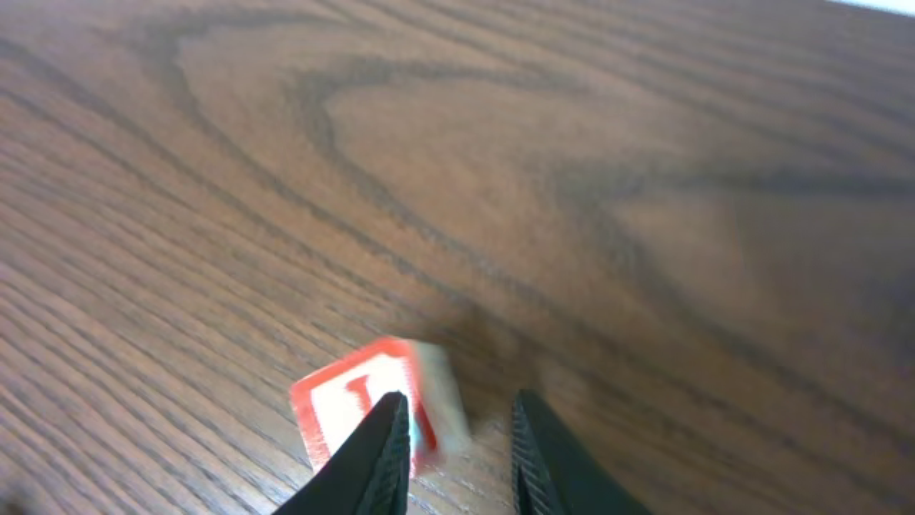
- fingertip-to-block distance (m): 0.04
